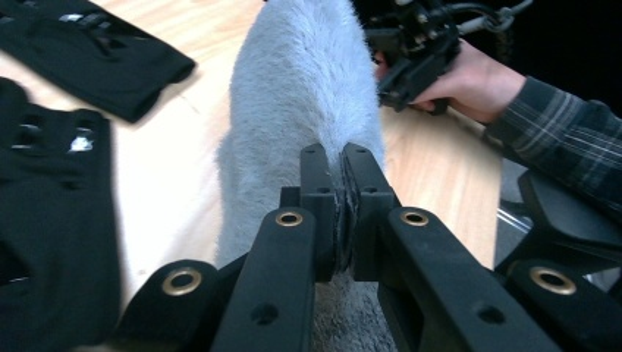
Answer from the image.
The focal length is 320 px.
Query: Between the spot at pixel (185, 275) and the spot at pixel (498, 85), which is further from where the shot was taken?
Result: spot at pixel (498, 85)
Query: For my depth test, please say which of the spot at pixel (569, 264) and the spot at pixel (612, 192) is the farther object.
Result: spot at pixel (569, 264)
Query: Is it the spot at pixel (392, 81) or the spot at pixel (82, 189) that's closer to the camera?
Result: spot at pixel (82, 189)
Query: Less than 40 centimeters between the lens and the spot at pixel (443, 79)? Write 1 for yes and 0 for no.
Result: 1
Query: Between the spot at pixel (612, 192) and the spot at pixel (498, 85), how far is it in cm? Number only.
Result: 14.3
